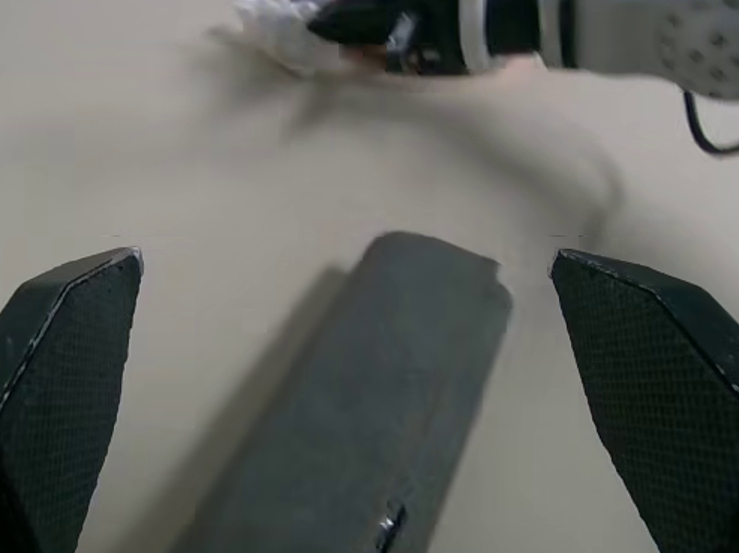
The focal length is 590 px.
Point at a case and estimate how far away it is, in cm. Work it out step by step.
Location: (368, 394)
Edge pixels: (280, 385), (445, 493)
Apparent size = √((445 − 280)² + (493 − 385)²) = 197 px
Actual size ≈ 5.6 cm
Distance from the camera = focal length × actual size ÷ apparent size = 590 × 5.6 ÷ 197 = 16.8 cm
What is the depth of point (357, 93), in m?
0.378
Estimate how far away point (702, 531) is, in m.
0.065
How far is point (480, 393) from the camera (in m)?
0.192
